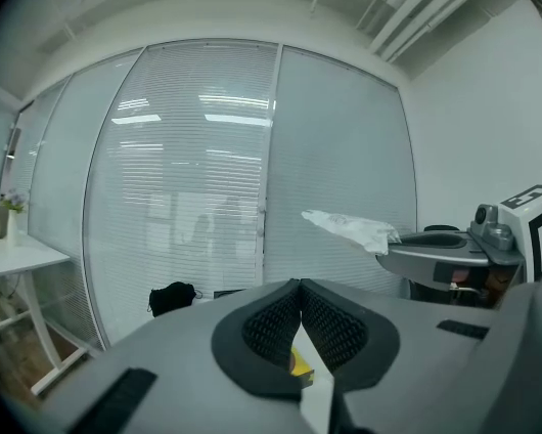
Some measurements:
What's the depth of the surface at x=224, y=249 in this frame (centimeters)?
Depth: 70.5 centimeters.
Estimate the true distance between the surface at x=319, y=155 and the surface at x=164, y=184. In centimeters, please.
It comes to 80.2 centimeters.
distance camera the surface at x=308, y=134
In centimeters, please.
75.7 centimeters.
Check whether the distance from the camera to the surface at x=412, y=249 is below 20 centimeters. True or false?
true
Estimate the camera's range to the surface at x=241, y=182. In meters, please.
0.718 meters from the camera.
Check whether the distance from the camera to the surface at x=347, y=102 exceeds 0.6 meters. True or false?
true
